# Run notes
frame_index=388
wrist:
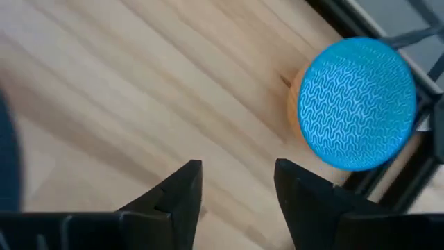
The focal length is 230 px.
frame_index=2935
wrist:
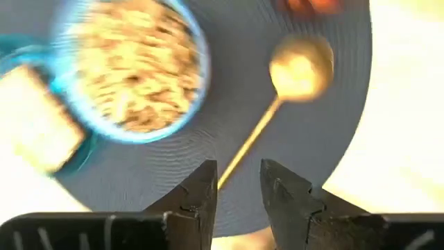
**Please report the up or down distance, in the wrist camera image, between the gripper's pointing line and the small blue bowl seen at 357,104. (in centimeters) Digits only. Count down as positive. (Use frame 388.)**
-0.3

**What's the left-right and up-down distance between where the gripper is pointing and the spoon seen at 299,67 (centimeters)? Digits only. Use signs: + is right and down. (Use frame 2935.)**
[+5.7, -3.5]

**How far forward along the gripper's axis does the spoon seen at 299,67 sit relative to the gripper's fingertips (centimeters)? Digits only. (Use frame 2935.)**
10.2

